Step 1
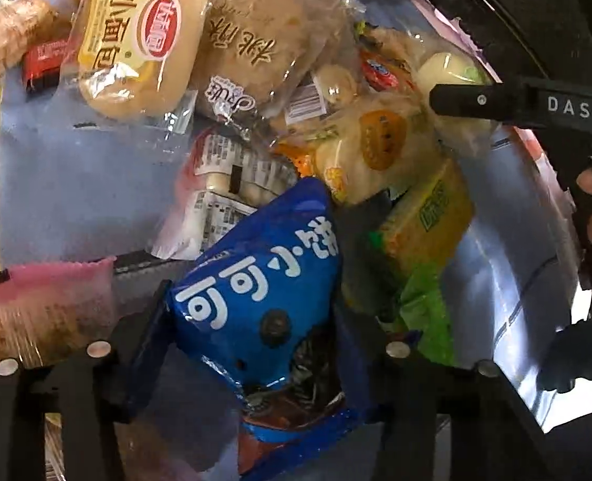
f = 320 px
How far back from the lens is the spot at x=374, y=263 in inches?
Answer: About 6.6 inches.
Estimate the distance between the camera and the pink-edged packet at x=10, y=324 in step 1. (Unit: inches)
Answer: About 2.6 inches.
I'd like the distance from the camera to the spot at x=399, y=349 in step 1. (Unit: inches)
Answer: About 3.2 inches.
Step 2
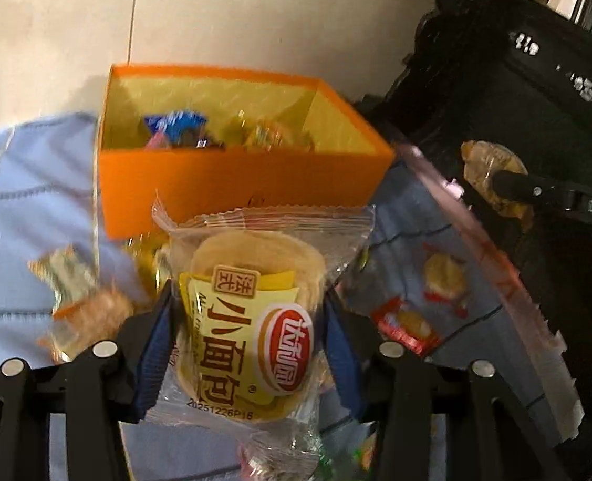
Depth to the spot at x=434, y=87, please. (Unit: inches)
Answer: About 20.8 inches.
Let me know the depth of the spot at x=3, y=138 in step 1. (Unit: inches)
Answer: About 4.0 inches.
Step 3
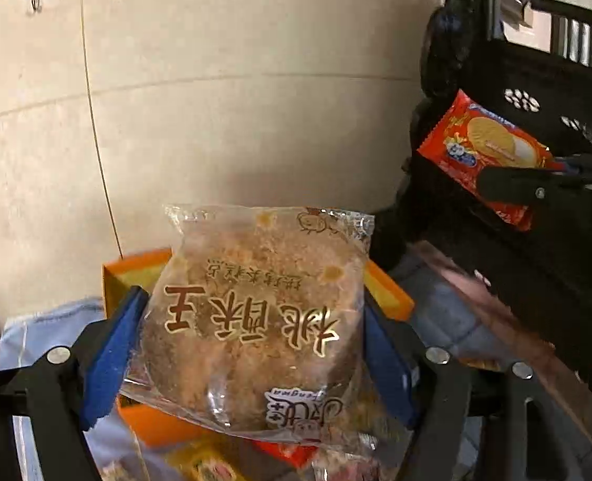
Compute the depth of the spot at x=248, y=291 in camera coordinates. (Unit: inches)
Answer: About 4.0 inches.
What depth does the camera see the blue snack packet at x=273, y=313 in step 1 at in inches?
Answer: About 3.8 inches.
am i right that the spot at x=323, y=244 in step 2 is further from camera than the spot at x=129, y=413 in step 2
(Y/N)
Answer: Y.
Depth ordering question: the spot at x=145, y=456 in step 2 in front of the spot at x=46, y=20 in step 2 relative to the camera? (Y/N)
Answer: Y.
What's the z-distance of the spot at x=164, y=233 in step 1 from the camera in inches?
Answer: About 5.0 inches.
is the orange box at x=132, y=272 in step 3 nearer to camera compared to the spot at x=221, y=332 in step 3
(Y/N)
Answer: N.
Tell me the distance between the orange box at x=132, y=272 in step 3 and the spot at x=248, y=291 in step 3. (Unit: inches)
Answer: About 13.9 inches.
